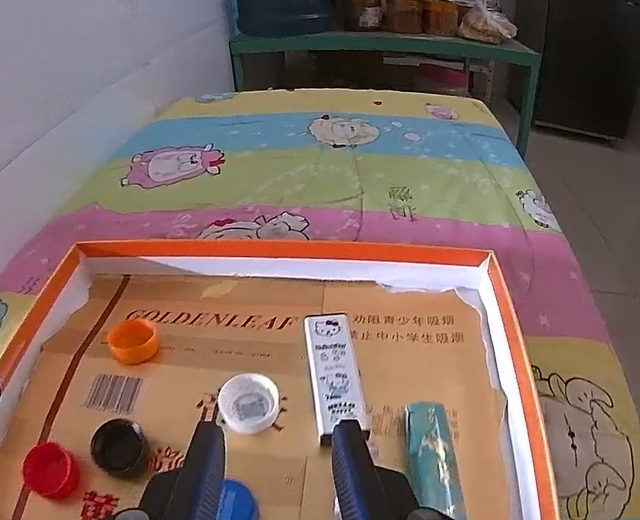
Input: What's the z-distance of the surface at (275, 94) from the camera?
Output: 67.4 cm
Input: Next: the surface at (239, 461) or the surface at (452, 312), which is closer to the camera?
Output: The surface at (239, 461)
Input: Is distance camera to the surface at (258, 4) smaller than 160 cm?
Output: Yes
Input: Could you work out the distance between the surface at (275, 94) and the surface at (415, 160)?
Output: 30.1 cm
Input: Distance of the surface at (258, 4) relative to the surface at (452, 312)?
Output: 108.5 cm
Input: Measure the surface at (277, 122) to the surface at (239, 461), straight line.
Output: 45.7 cm
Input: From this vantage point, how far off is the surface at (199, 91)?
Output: 87.5 cm
